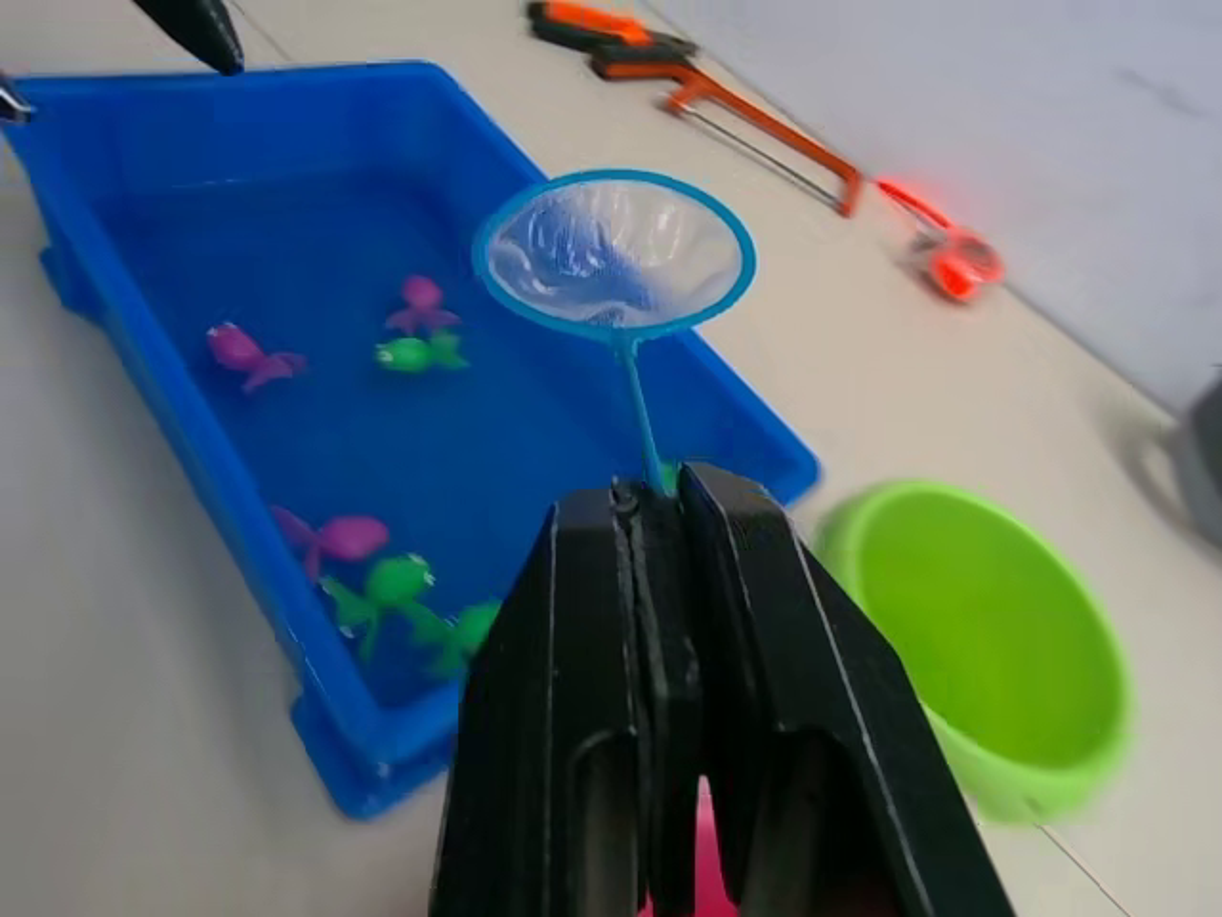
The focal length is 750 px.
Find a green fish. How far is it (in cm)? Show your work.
Location: (405, 354)
Endpoints: (375, 356), (456, 349)
Size in pixels = √((456 − 375)² + (356 − 349)²) = 81 px
Actual size ≈ 3.8 cm
Distance from the camera = focal length × actual size / size in pixels = 750 × 3.8 / 81 = 35.2 cm
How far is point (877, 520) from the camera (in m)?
0.297
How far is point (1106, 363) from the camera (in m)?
0.624
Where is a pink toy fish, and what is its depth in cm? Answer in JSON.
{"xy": [231, 344], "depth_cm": 30.0}
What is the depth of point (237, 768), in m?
0.237
